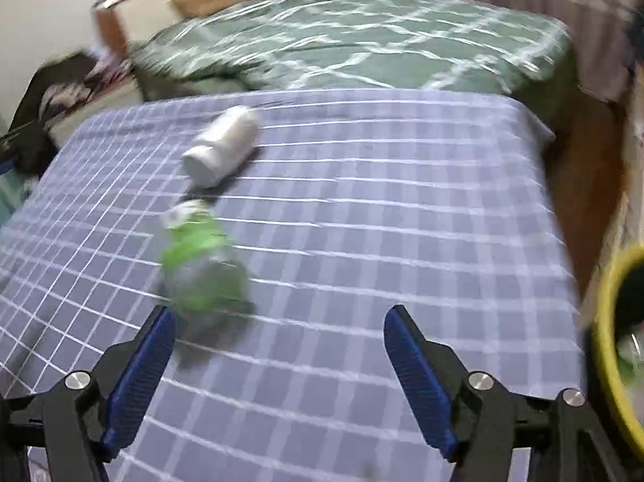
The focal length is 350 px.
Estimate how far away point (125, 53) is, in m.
1.924
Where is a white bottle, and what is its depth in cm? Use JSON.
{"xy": [223, 144], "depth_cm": 30.5}
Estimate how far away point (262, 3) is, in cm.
190.5
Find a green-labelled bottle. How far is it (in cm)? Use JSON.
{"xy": [203, 260], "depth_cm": 19.1}
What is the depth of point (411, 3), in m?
1.591
